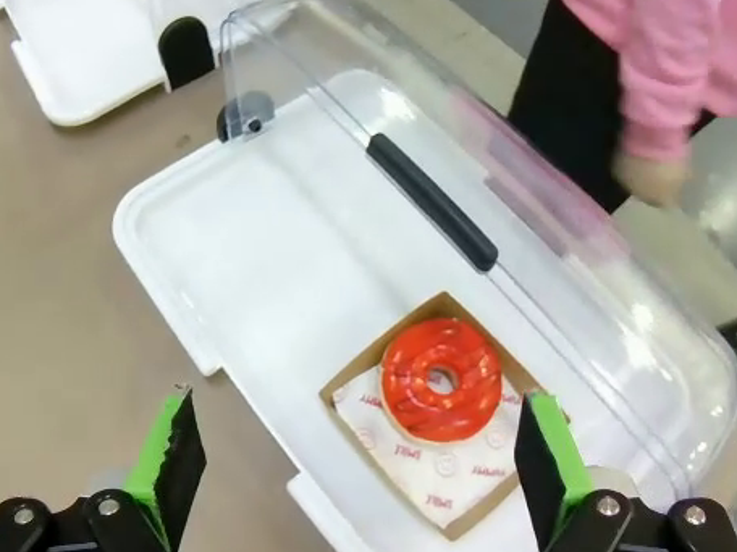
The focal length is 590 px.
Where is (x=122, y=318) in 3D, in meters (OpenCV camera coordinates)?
(-0.204, 0.037, 0.456)

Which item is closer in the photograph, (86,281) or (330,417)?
(330,417)

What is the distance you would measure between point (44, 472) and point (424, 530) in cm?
29.6

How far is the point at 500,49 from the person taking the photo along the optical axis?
1.904 meters

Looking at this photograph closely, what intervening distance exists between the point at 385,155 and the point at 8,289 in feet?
1.219

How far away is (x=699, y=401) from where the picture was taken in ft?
0.920

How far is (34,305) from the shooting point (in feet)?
1.484

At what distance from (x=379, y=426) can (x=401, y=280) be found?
12.5 cm

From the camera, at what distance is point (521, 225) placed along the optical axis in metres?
0.308

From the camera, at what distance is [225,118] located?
475 mm

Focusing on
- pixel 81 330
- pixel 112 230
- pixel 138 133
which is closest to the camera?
pixel 81 330

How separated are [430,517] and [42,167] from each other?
18.78 inches

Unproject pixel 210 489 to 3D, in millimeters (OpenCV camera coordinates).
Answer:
(-116, 161, 407)

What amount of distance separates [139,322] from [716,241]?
176.8cm

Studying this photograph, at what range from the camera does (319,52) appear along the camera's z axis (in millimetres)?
352

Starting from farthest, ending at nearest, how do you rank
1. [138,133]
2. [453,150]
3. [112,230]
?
[138,133] → [112,230] → [453,150]

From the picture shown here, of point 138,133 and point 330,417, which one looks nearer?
point 330,417

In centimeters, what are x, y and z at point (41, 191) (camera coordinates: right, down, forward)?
(-31.5, -7.9, 50.0)

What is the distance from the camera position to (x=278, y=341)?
454 mm

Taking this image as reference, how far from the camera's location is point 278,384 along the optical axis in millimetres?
439

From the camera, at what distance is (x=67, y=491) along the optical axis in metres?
0.391

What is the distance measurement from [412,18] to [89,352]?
181.1 centimetres

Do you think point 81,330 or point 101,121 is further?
point 101,121
